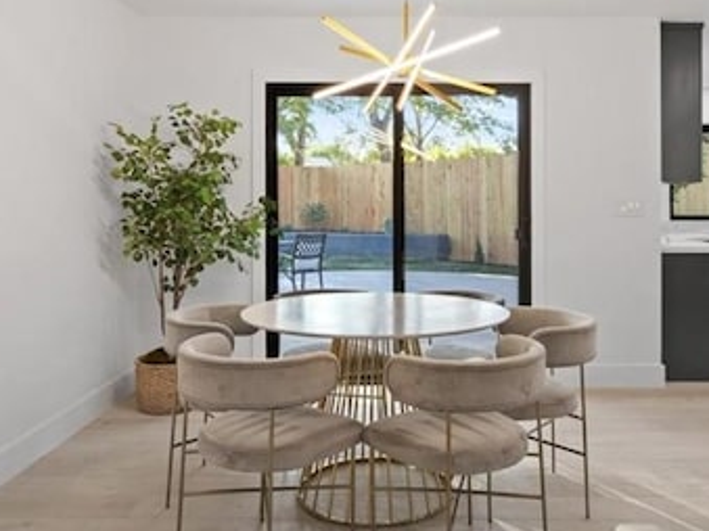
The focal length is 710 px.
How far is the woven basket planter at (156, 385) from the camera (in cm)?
418.8
